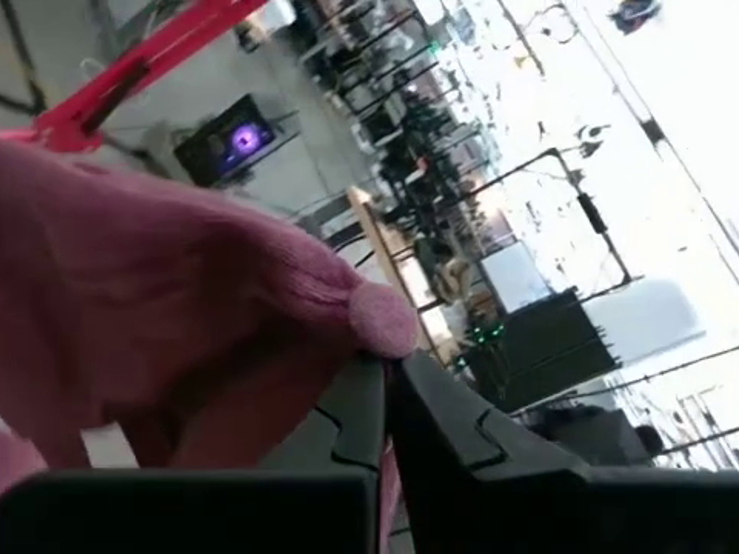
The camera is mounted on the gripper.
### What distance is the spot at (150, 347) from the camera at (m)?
0.12 metres

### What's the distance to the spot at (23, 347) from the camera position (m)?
0.12 metres

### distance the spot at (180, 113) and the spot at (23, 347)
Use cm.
299 centimetres

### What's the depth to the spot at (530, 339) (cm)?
310 centimetres

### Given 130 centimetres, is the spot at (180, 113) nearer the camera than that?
No

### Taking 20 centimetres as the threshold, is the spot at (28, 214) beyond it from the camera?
No

